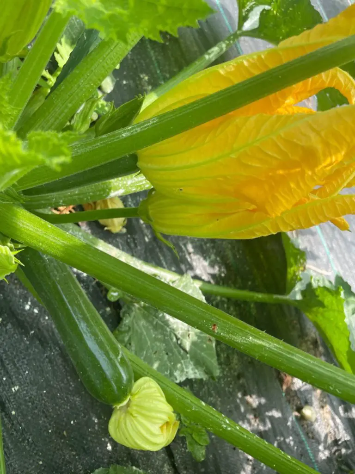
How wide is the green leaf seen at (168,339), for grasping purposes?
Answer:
12.0 centimetres
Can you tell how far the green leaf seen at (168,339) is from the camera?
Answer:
72.1 centimetres
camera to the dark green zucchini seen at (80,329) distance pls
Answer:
56.8 centimetres
